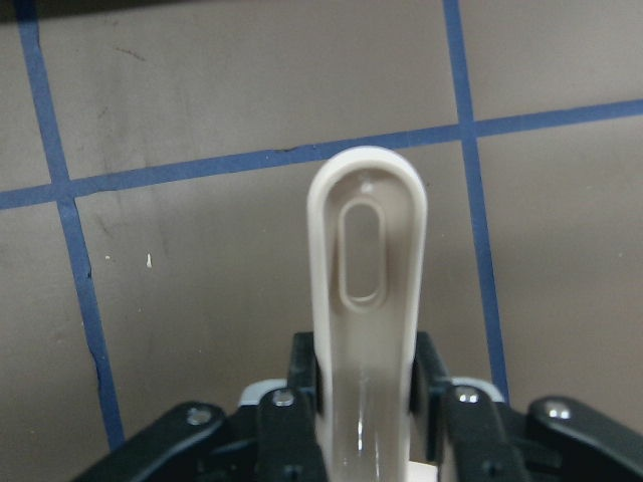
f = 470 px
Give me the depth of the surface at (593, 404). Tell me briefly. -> Close to 30.5 centimetres.
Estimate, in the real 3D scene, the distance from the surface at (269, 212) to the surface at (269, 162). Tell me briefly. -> Roughly 2.9 centimetres.
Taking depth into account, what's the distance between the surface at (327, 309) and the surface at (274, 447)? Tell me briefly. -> Around 5.0 centimetres, point to point.
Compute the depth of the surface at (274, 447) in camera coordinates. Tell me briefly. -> Maybe 8.5 centimetres.
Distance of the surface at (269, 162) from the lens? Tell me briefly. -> Roughly 27.5 centimetres.
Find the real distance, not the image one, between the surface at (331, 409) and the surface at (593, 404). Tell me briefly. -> approx 24.4 centimetres
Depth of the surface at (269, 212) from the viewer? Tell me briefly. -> Depth: 27.7 centimetres.
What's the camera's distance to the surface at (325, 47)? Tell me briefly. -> I'd say 27.3 centimetres.
